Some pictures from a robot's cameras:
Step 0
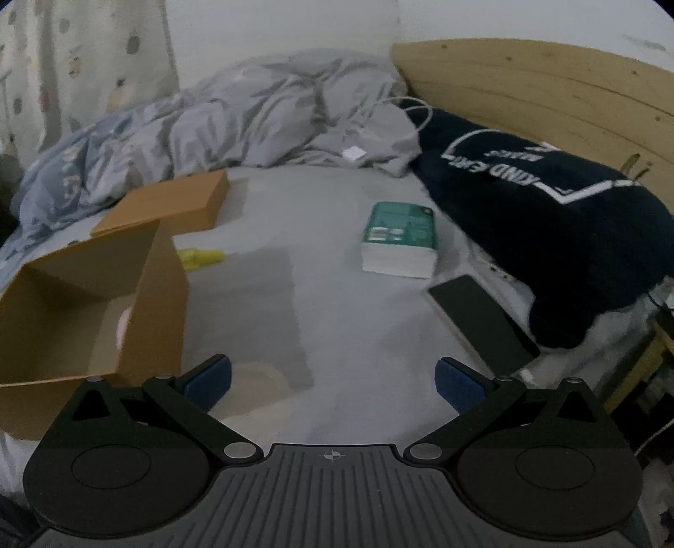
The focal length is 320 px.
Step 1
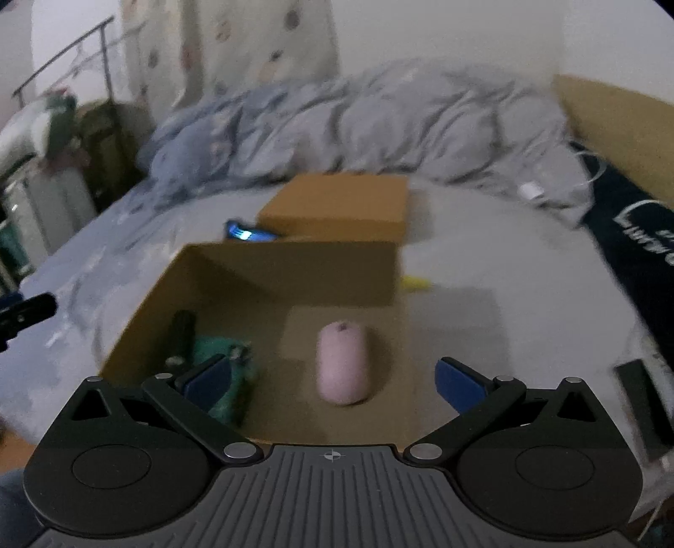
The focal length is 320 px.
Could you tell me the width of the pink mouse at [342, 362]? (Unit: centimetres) 6.3 cm or so.
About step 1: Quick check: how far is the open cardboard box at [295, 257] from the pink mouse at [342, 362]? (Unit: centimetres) That's roughly 14.6 cm.
